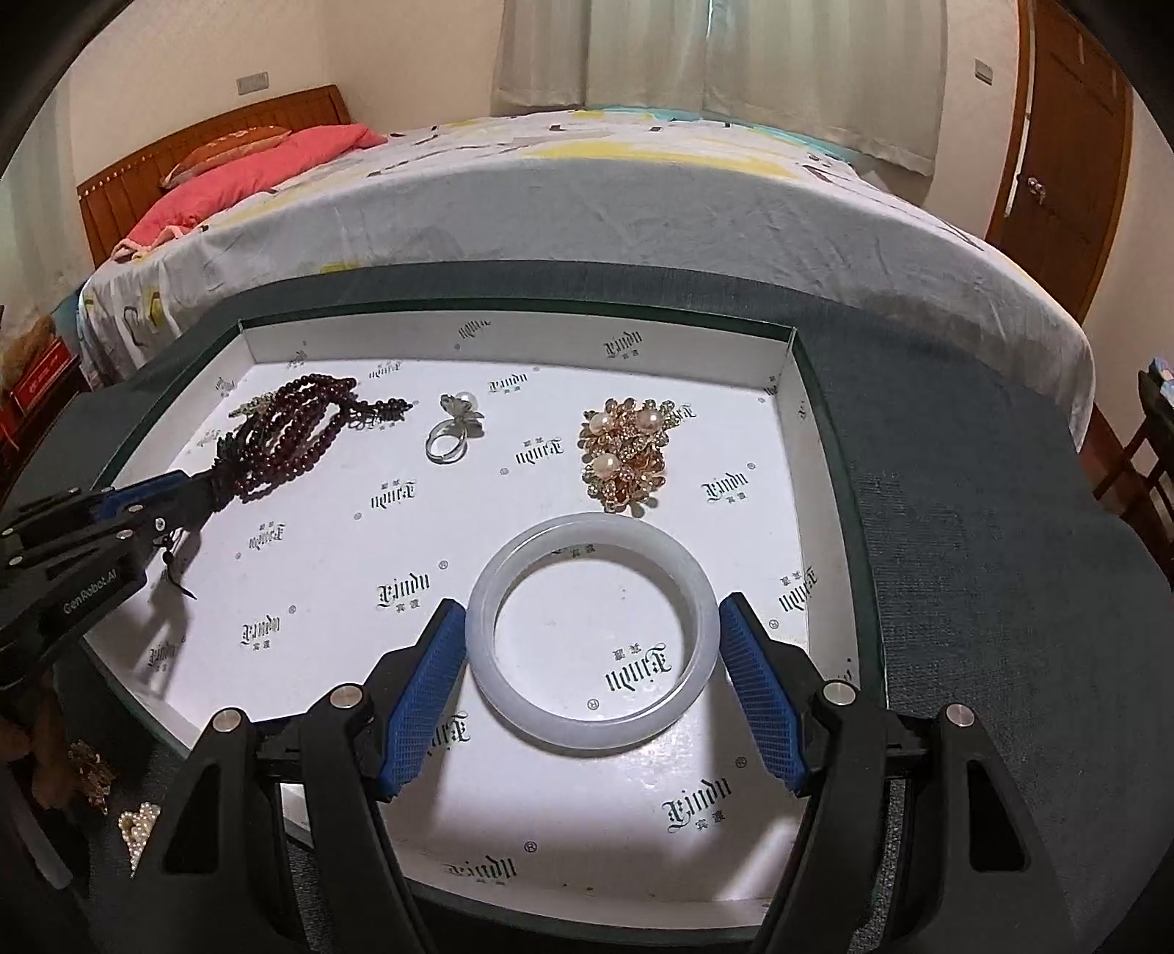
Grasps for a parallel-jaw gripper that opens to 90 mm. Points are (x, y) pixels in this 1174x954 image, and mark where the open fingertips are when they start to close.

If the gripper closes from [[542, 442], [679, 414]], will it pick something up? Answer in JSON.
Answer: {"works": true}

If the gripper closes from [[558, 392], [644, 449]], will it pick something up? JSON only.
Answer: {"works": false, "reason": "finger_hits_object"}

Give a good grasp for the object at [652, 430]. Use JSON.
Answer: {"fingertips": [[561, 470], [685, 440]]}

